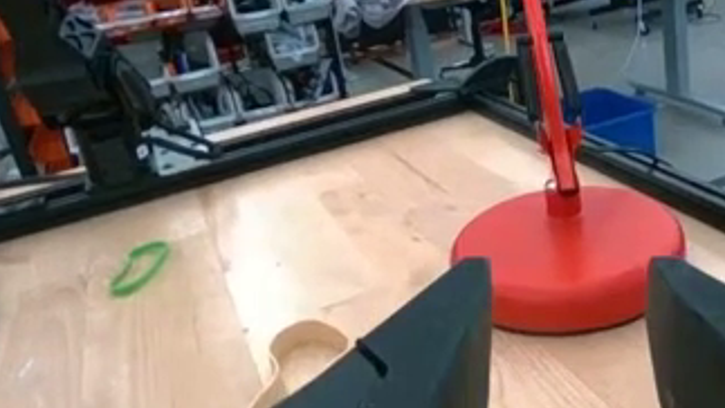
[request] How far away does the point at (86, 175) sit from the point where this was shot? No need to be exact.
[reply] 761 millimetres.
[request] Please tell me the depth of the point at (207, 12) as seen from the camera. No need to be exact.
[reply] 2218 millimetres.
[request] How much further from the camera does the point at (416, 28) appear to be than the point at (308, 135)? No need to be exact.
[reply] 1818 millimetres.
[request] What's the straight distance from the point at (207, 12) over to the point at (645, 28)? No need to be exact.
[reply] 2898 millimetres.
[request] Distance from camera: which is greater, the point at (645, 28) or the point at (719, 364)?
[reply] The point at (645, 28).
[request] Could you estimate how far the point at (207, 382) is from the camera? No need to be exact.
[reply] 428 millimetres.
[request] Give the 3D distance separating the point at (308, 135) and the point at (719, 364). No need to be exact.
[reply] 703 millimetres.
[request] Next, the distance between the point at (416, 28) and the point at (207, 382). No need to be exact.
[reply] 2293 millimetres.
